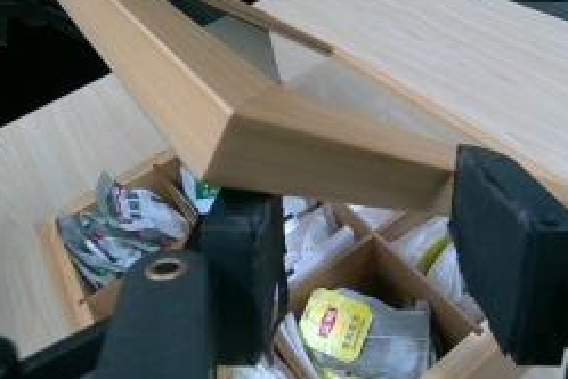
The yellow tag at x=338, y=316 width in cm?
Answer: About 3.0 centimetres.
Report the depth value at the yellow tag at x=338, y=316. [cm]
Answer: About 23.8 centimetres.
